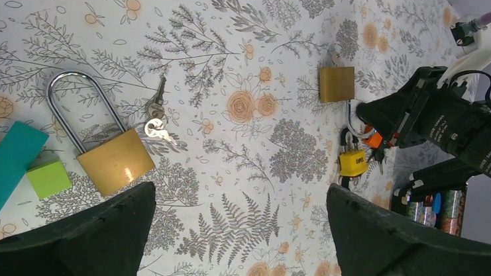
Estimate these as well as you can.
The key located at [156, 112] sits 7.0 inches from the gripper's fingertips.
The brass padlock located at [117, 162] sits 6.4 inches from the gripper's fingertips.
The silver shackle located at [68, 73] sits 7.8 inches from the gripper's fingertips.
